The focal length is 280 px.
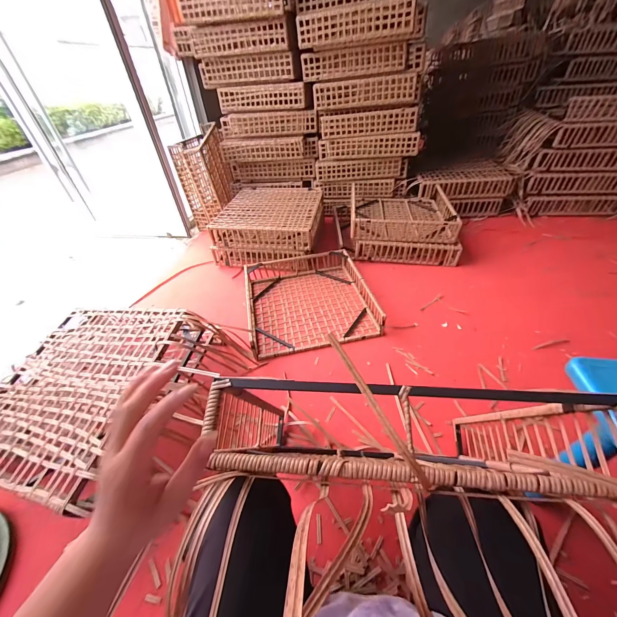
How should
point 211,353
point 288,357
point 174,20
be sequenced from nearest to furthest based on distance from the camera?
point 211,353 < point 288,357 < point 174,20

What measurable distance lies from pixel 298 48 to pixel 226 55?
1.559 feet

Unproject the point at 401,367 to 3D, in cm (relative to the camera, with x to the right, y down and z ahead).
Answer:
(40.8, 25.8, 121.1)

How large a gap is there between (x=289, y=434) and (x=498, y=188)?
2.273 metres

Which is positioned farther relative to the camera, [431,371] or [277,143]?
[277,143]

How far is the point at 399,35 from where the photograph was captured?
1.533 m

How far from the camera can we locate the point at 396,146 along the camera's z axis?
6.288 ft

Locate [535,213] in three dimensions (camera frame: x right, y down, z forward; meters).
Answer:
(1.729, -0.723, 2.101)

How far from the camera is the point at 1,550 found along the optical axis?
2.534 feet

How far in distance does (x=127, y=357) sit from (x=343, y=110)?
1944 mm

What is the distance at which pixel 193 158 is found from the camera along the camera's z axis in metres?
1.855

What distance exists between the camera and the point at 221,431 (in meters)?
0.514

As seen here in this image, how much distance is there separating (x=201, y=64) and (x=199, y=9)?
0.881 feet

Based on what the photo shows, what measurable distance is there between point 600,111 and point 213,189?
8.518ft

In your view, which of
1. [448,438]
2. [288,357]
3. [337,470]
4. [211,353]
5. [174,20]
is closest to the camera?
[337,470]

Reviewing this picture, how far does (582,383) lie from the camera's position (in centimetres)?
59.2

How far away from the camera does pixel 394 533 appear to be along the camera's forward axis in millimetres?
781

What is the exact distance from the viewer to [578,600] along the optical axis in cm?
67.1

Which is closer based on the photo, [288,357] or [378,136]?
[288,357]

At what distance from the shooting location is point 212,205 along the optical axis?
2073 millimetres

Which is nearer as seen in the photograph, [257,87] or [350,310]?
[350,310]

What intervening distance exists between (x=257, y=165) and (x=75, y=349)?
5.846ft

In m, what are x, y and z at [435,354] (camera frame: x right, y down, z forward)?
(0.580, 0.210, 1.256)
